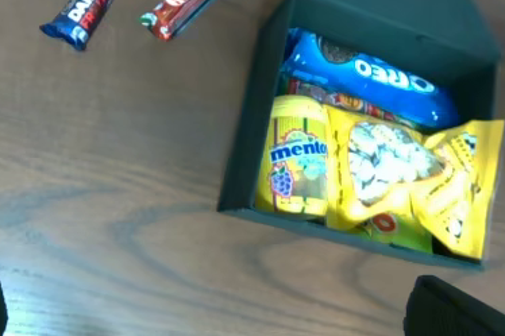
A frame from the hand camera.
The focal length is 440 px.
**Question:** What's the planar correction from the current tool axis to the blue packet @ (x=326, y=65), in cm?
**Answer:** 10.7 to the right / 3.5 down

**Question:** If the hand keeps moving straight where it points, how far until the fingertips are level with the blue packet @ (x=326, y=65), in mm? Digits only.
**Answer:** 300

